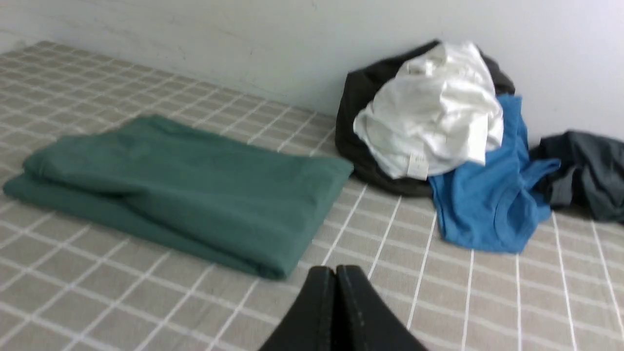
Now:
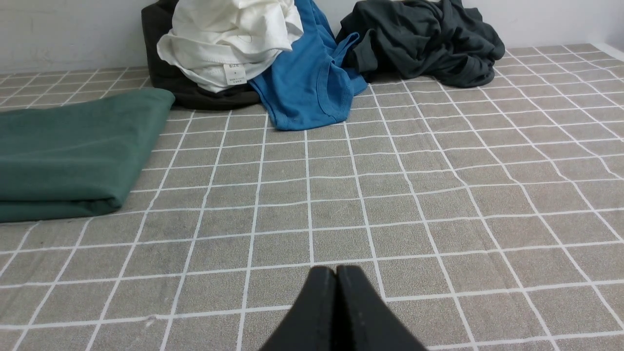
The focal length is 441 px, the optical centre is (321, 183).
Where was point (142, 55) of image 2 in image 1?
[333, 109]
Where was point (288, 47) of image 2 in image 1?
[482, 159]
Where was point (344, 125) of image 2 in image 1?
[516, 258]
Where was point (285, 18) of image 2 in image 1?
[489, 131]
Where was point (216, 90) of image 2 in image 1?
[394, 176]
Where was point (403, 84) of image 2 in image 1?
[593, 228]
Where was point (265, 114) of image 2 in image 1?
[433, 214]
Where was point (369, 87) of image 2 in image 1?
[553, 216]
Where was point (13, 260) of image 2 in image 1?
[186, 301]
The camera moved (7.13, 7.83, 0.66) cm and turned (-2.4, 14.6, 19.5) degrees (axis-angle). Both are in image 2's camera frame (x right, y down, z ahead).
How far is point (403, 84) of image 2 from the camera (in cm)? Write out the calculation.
In image 1: (593, 228)
Lens distortion: small
Corrected for the turn = (593, 228) rotated by (2.4, -14.6, -19.5) degrees = (455, 140)
Parallax in y = 140 - 84 = 56 px
Pixels from centre = 140 - 183 = -43 px
Depth = (focal length · move down - pixels from centre · move ahead) / parallax = (441 · 7.83 - (-43) · 0.66) / 56 = (3453.03 - (-28.38)) / 56 = 3481.41 / 56 = 62.2 cm
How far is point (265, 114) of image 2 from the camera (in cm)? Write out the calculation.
In image 1: (433, 214)
Lens distortion: small
Corrected for the turn = (433, 214) rotated by (2.4, -14.6, -19.5) degrees = (321, 176)
Parallax in y = 176 - 114 = 62 px
Pixels from centre = 176 - 183 = -7 px
Depth = (focal length · move down - pixels from centre · move ahead) / parallax = (441 · 7.83 - (-7) · 0.66) / 62 = (3453.03 - (-4.62)) / 62 = 3457.65 / 62 = 55.8 cm
